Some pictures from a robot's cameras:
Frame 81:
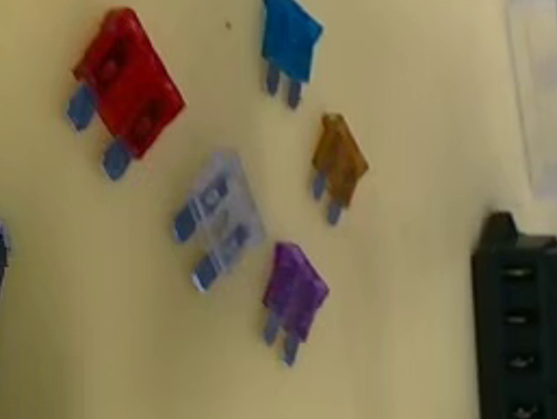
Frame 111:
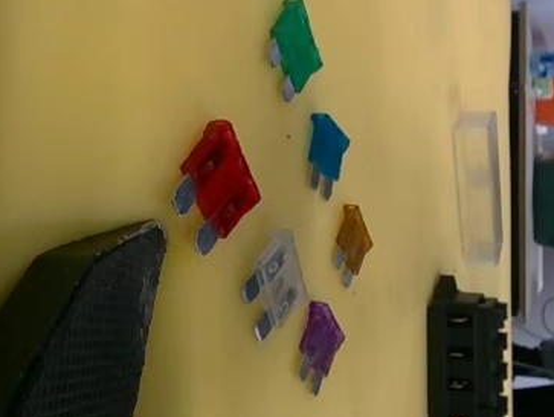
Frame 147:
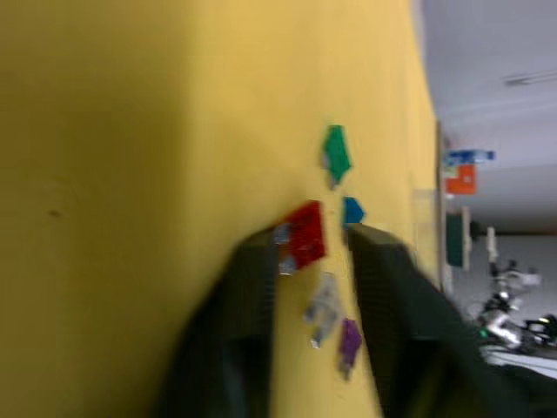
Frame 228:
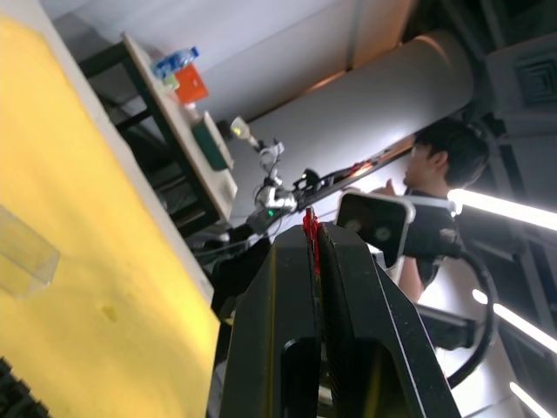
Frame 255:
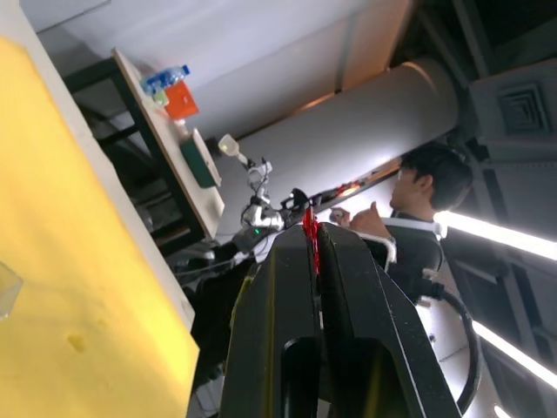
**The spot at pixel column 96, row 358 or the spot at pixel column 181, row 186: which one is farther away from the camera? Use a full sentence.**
Of the spot at pixel column 96, row 358 and the spot at pixel column 181, row 186, the one with the larger depth is the spot at pixel column 181, row 186.

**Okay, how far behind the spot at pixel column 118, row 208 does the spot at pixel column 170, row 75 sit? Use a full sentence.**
The front-to-back separation from the spot at pixel column 118, row 208 back to the spot at pixel column 170, row 75 is 738 mm.

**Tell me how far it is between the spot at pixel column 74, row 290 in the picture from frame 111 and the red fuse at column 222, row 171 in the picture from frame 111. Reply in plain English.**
Straight-line distance, the spot at pixel column 74, row 290 in the picture from frame 111 to the red fuse at column 222, row 171 in the picture from frame 111: 47 mm.

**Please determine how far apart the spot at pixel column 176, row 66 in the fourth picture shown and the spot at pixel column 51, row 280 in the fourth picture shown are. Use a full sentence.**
Measured in 3D, the distance from the spot at pixel column 176, row 66 in the fourth picture shown to the spot at pixel column 51, row 280 in the fourth picture shown is 1233 mm.

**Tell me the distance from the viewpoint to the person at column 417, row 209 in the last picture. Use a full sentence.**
The estimated depth of the person at column 417, row 209 in the last picture from the camera is 1139 mm.

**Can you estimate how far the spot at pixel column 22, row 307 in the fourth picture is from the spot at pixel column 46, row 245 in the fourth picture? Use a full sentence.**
A string stretched from the spot at pixel column 46, row 245 in the fourth picture to the spot at pixel column 22, row 307 in the fourth picture would measure 43 mm.

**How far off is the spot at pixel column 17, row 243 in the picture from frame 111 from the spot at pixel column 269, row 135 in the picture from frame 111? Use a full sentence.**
The distance from the spot at pixel column 269, row 135 in the picture from frame 111 to the spot at pixel column 17, row 243 in the picture from frame 111 is 70 mm.

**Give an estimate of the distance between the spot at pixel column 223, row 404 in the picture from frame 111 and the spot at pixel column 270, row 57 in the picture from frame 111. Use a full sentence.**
The 3D distance between the spot at pixel column 223, row 404 in the picture from frame 111 and the spot at pixel column 270, row 57 in the picture from frame 111 comes to 74 mm.

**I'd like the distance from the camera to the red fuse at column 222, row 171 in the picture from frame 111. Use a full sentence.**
The red fuse at column 222, row 171 in the picture from frame 111 lies at roughly 110 mm from the camera.

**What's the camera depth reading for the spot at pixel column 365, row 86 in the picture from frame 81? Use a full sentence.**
The camera is separated from the spot at pixel column 365, row 86 in the picture from frame 81 by 206 mm.

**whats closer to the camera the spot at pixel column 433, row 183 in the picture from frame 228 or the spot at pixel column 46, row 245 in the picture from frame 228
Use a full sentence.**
In the comparison between the spot at pixel column 433, row 183 in the picture from frame 228 and the spot at pixel column 46, row 245 in the picture from frame 228, the closer to the camera is the spot at pixel column 46, row 245 in the picture from frame 228.

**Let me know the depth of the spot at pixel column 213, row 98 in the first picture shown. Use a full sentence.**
The camera is separated from the spot at pixel column 213, row 98 in the first picture shown by 144 mm.

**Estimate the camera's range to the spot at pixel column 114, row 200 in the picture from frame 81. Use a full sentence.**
The estimated depth of the spot at pixel column 114, row 200 in the picture from frame 81 from the camera is 120 mm.

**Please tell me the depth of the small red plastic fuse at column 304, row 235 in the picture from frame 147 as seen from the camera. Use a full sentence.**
The small red plastic fuse at column 304, row 235 in the picture from frame 147 is at a depth of 97 mm.

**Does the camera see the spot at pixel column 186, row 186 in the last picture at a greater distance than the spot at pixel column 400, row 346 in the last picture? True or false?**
True.

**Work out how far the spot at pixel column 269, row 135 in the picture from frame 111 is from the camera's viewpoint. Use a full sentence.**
The spot at pixel column 269, row 135 in the picture from frame 111 has a depth from the camera of 135 mm.

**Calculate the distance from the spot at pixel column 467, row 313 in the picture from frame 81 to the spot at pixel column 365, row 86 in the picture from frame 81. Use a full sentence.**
Going straight from the spot at pixel column 467, row 313 in the picture from frame 81 to the spot at pixel column 365, row 86 in the picture from frame 81 covers 108 mm.

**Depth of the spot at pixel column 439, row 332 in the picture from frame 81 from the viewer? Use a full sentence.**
The distance from the camera to the spot at pixel column 439, row 332 in the picture from frame 81 is 256 mm.

